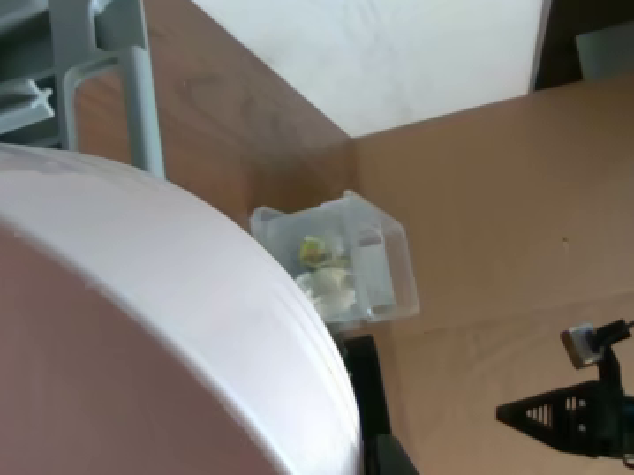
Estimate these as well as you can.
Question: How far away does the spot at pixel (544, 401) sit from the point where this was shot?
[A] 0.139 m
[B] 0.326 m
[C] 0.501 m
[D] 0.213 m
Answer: C

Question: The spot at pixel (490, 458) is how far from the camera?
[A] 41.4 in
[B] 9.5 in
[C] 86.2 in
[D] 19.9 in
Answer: A

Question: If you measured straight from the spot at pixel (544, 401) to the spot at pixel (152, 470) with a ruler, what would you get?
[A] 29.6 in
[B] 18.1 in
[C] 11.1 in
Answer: B

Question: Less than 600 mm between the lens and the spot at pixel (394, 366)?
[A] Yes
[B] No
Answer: B

